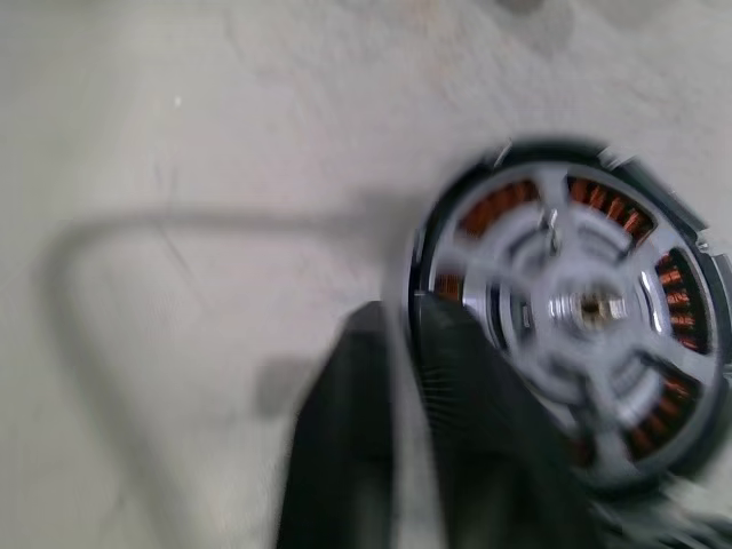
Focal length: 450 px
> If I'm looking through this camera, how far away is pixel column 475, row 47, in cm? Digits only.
15.8
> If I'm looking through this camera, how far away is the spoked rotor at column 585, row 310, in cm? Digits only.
11.6
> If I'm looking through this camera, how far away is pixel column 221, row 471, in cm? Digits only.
11.2
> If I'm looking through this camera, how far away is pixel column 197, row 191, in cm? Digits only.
12.7
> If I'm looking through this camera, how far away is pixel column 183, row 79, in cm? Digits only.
13.3
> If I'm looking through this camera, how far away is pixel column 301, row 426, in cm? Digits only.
6.8
